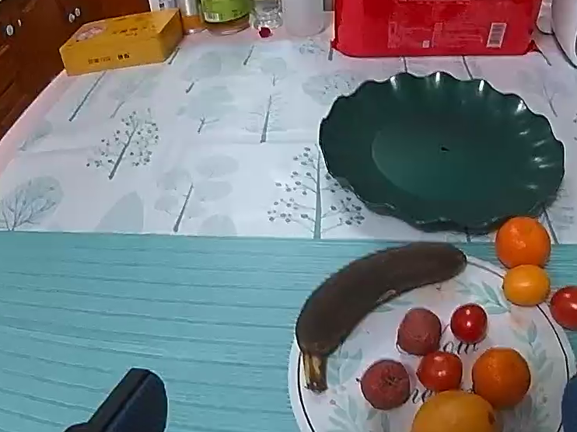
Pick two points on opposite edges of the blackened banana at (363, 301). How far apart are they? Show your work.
Actual size ≈ 12.7 cm
Edge pixels: (302, 355), (432, 242)
Apparent size = √((432 - 302)² + (355 - 242)²) = 172 px
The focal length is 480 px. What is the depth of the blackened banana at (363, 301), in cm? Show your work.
Depth = focal length · actual size / apparent size = 480 · 12.7 / 172 = 35.4 cm
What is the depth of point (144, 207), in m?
0.423
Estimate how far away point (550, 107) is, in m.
0.540
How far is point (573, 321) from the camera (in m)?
0.327
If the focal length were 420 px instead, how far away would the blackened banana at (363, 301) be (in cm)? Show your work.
Depth = focal length · actual size / apparent size = 420 · 12.7 / 172 = 31.0 cm
